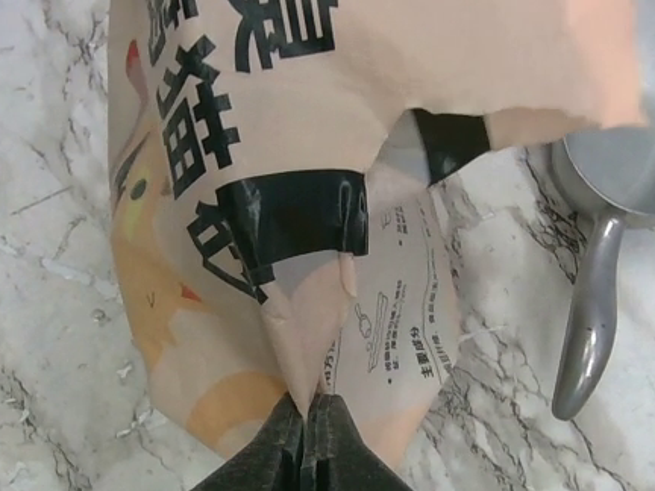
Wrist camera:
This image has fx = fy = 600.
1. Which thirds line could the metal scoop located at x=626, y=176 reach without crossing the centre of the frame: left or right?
Right.
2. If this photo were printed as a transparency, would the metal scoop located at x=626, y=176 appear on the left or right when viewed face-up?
Right.
